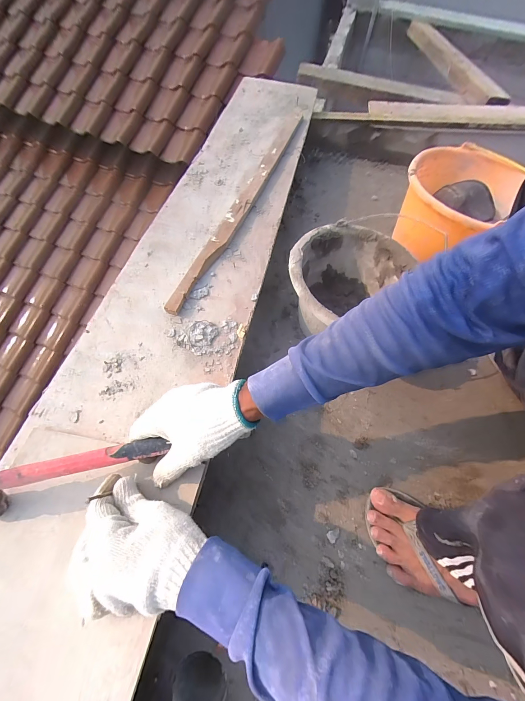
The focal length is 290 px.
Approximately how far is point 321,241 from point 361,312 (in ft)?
1.097

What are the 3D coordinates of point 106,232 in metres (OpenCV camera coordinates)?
(-1.119, -0.847, 2.071)

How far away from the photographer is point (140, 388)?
0.427 metres

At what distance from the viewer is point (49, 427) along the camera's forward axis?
39.3 centimetres

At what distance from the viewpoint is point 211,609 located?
9.85 inches

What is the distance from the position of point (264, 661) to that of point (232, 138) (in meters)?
0.952

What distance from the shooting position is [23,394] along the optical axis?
1.969m

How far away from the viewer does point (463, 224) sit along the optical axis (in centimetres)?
57.6

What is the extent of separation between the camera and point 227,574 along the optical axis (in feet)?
0.853

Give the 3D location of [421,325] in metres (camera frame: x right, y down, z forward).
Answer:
(0.152, -0.024, 0.277)

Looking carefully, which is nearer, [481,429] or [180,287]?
[180,287]

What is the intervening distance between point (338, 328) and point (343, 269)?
39.1cm

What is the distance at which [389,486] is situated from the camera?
1.671ft

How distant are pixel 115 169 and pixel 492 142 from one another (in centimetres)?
220.3

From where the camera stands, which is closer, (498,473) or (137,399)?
(137,399)

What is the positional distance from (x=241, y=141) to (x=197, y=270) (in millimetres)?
471

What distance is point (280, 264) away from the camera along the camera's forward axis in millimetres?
742

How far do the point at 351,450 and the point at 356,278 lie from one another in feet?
1.223

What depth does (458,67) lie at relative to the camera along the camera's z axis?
1.475 m

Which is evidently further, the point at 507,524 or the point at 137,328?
the point at 137,328

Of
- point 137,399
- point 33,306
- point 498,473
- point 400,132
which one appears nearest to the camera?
point 137,399

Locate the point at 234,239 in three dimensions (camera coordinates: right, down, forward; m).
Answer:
(-0.055, -0.221, 0.577)

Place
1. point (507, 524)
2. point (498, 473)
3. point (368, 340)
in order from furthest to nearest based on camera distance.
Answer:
1. point (498, 473)
2. point (368, 340)
3. point (507, 524)
